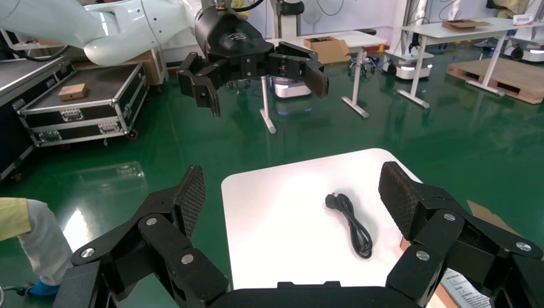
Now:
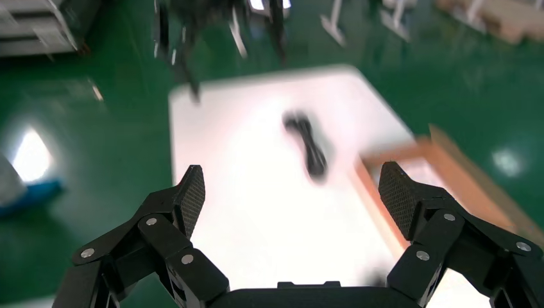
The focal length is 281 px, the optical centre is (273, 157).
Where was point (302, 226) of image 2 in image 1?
hidden
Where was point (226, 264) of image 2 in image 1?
out of view
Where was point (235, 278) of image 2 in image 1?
out of view
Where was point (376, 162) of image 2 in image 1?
hidden
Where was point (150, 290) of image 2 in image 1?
out of view
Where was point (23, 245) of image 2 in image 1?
out of view
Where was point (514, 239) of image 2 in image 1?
on the gripper
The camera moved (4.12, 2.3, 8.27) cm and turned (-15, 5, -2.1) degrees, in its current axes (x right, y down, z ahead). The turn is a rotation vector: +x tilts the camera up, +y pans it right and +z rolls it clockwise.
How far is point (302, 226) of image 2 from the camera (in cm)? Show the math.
In image 1: hidden, so can't triangulate
Depth by eye: about 54.3 cm
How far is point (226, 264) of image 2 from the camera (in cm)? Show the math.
In image 1: out of view, so can't triangulate
Depth by eye: about 48.7 cm
